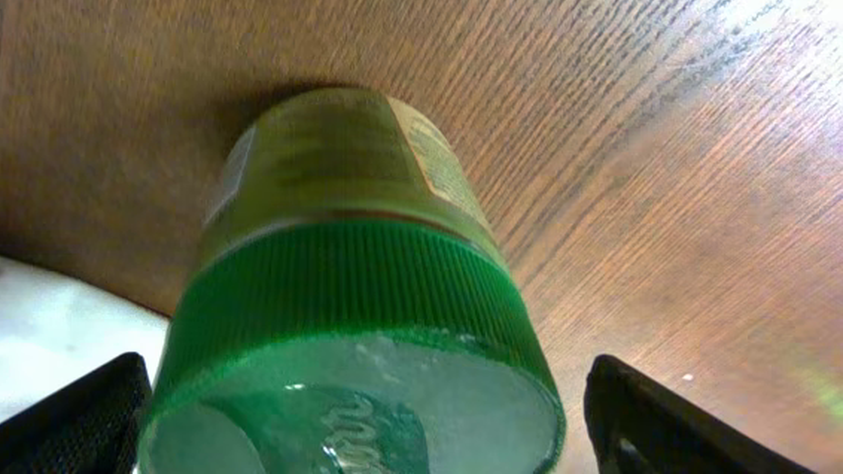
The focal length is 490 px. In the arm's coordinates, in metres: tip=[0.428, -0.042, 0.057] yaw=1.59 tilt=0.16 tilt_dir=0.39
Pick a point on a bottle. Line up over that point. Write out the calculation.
Bottle: at (325, 345)
Where the gripper would land: (350, 203)
Gap right in the image ≈ -0.005 m
Gap up in the image ≈ 0.030 m (measured parallel to the ground, though from here the point appears below the landing spot)
Image right, in the arm's axes = (cos(yaw), sin(yaw)) = (cos(1.59), sin(1.59)) = (-0.019, 1.000)
Image up, in the arm's axes = (-sin(yaw), cos(yaw)) = (-1.000, -0.019)
Move = gap right × image right + gap up × image up = -0.005 × (-0.019, 1.000) + 0.030 × (-1.000, -0.019) = (-0.030, -0.006) m
Target = tip + move = (0.428, -0.042) + (-0.030, -0.006) = (0.398, -0.048) m
Distance to move = √((-0.030)² + (-0.006)²) = 0.031 m
Lined up before moving (within 0.02 m)? 0.031 ≥ 0.02, so no
